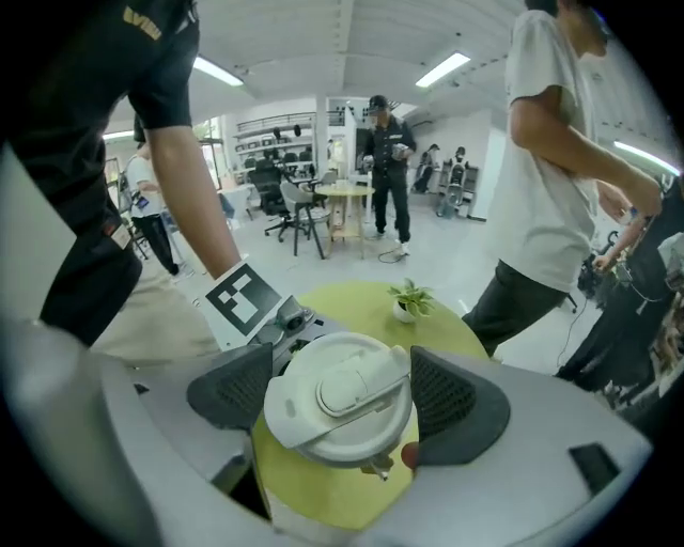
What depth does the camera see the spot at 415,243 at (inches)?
85.0
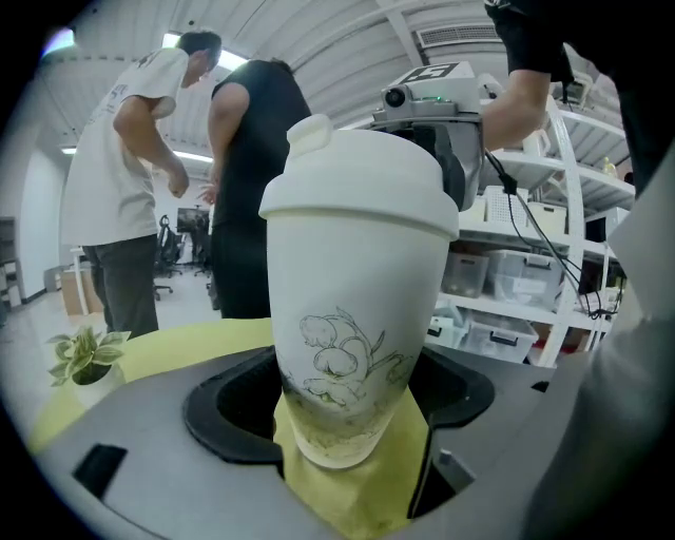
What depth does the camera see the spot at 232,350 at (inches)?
7.5
